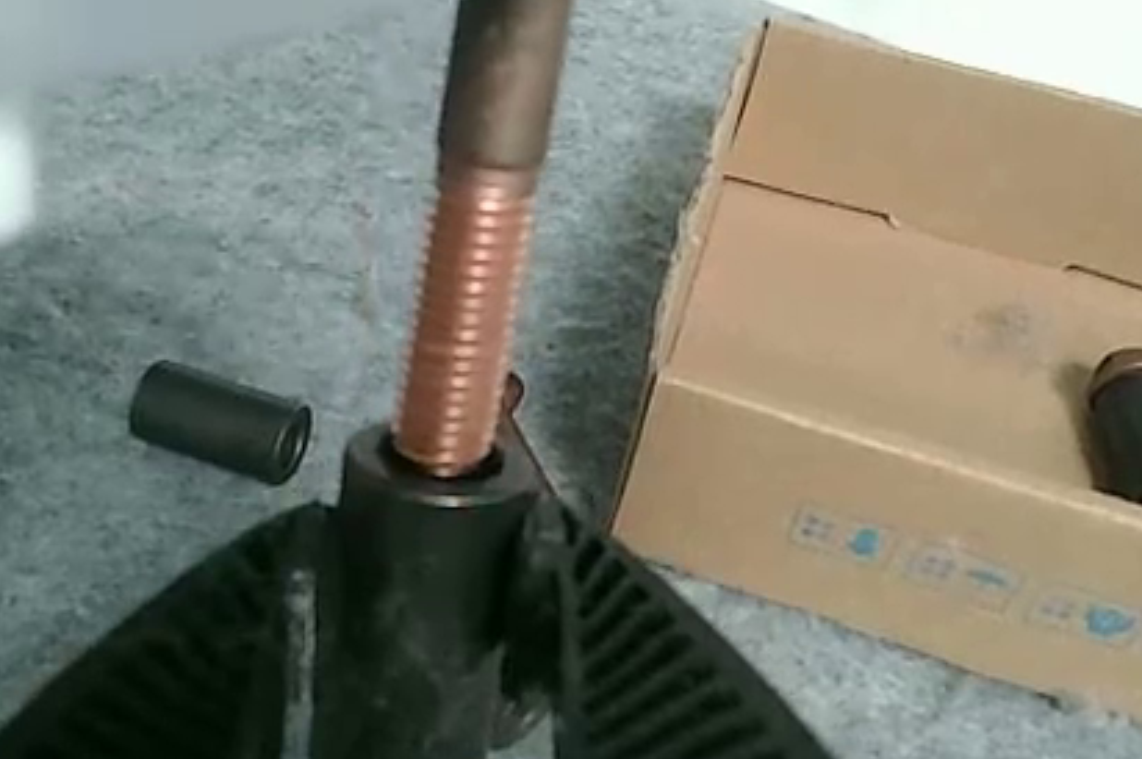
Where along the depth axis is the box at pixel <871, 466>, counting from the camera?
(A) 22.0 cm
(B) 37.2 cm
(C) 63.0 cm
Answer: (A)
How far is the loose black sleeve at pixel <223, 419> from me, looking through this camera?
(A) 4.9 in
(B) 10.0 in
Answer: (B)
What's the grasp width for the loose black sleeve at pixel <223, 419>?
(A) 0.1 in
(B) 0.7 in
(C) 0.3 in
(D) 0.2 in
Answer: (B)
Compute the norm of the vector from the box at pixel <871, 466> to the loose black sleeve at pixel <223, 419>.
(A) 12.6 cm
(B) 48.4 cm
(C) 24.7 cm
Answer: (A)
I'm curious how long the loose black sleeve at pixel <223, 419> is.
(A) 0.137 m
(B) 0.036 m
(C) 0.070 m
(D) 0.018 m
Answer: (B)
